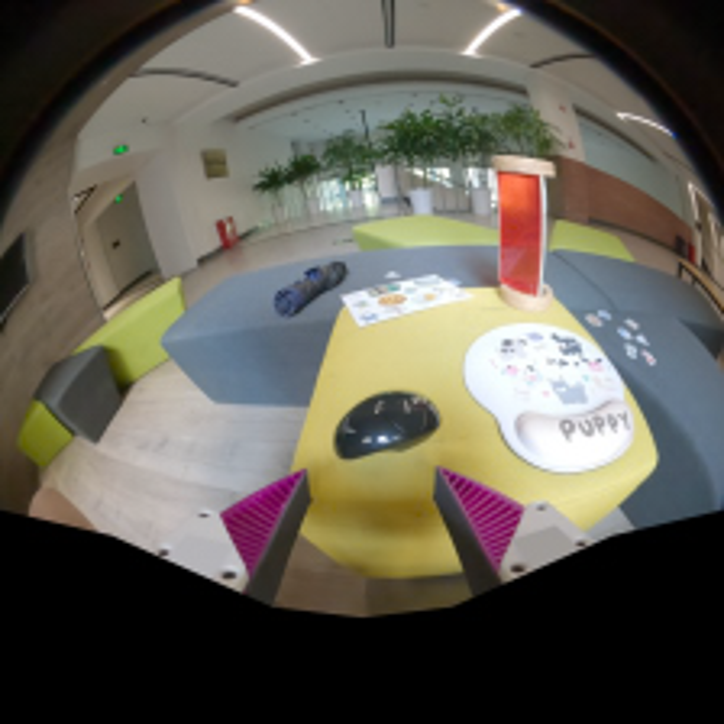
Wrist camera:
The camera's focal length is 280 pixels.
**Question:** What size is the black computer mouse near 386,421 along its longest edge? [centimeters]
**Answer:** Measured end to end, the black computer mouse near 386,421 is approximately 9.9 cm.

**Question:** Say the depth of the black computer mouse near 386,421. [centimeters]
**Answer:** The depth of the black computer mouse near 386,421 is 25.2 cm.

